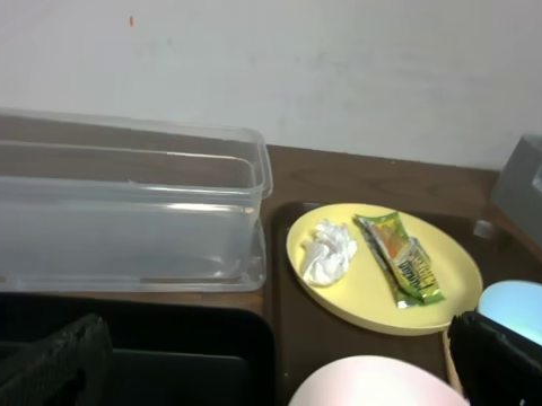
### Give me the depth of the spot at [540, 87].
55.7 centimeters.

### How much distance separates the camera from the spot at [377, 323]?
29.1 centimeters.

### Checking: how far is the spot at [455, 200] from the spot at [163, 64]?
46.4 centimeters.

### Ranking the spot at [539, 331] and the spot at [245, 376] by distance from the camera, which comes out farther?
The spot at [539, 331].

### Report the depth value at the spot at [163, 64].
53.5 centimeters.

### distance from camera to the spot at [373, 166]?
58.1 centimeters.

### the depth at the spot at [455, 200]?
51.6 centimeters.

